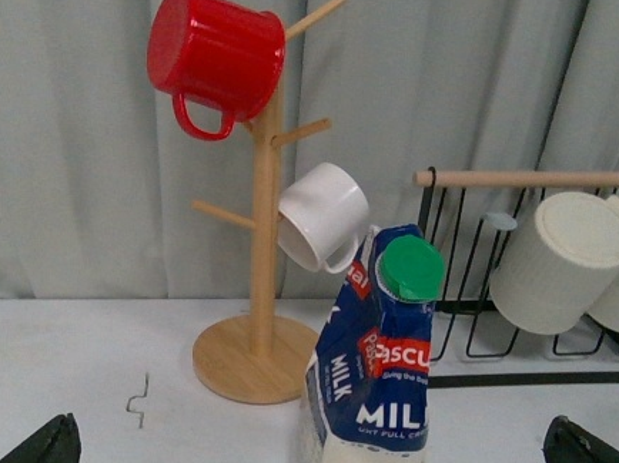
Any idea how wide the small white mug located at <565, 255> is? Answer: Probably around 78 millimeters.
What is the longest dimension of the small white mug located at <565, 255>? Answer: 128 millimeters.
